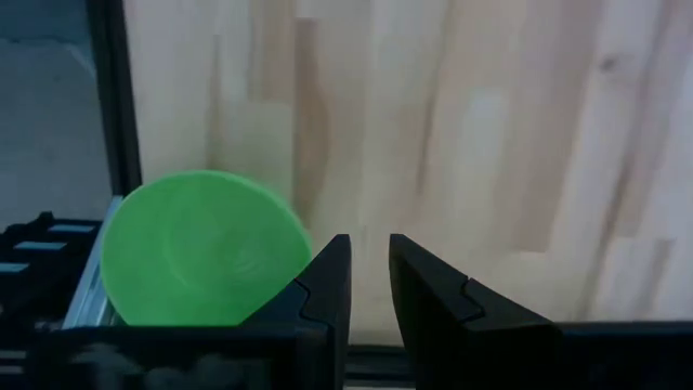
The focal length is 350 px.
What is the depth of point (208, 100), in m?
0.211
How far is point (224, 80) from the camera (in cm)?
20.8
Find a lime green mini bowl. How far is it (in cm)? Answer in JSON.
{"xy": [206, 254], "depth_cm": 23.2}
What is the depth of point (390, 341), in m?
0.256
